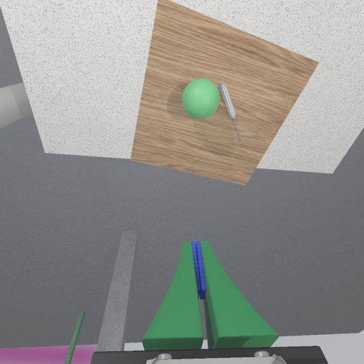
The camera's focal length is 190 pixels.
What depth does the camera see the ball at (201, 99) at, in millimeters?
Looks like 341 mm.
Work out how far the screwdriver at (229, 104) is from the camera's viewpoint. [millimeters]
About 410 mm.
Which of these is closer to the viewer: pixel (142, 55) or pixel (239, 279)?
Pretty sure it's pixel (142, 55).
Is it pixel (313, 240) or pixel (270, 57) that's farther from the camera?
Pixel (313, 240) is farther.
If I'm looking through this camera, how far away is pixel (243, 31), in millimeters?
It's roughly 349 mm from the lens.
